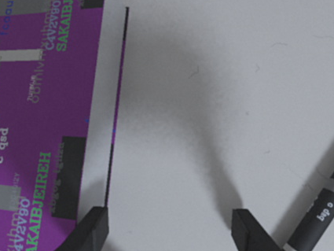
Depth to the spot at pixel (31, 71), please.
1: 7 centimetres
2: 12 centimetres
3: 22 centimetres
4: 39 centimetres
2

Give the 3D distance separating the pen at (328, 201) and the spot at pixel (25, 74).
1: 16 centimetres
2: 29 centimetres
1

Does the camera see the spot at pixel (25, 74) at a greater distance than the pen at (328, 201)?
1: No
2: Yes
2

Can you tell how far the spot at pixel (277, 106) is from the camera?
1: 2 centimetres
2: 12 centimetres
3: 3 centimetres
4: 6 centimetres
2

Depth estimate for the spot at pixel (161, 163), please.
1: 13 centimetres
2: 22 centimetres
1

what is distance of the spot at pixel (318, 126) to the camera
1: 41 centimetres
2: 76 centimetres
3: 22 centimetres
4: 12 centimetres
4

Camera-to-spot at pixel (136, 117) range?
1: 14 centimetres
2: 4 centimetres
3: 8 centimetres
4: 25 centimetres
1

